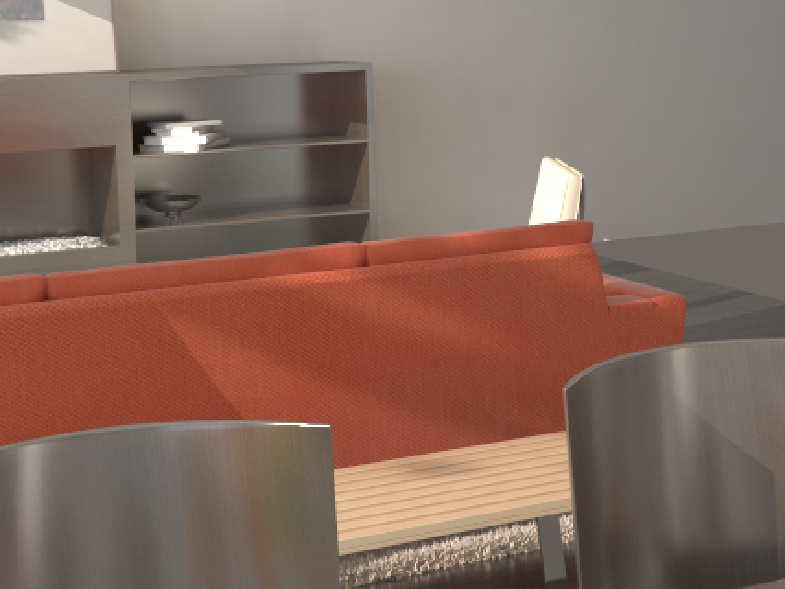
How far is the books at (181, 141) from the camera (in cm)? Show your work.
Edges: (140, 144), (230, 140)
Real size ≈ 44.8 cm
Apparent size = √((230 - 140)² + (144 - 140)²) = 90 px
Focal length ≈ 1630 px
Distance = focal length · real size / apparent size = 1630 · 44.8 / 90 = 811.4 cm
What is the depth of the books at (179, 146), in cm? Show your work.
Edges: (139, 146), (231, 143)
Real size ≈ 45.7 cm
Apparent size = √((231 - 139)² + (146 - 143)²) = 92 px
Distance = focal length · real size / apparent size = 1630 · 45.7 / 92 = 809.7 cm
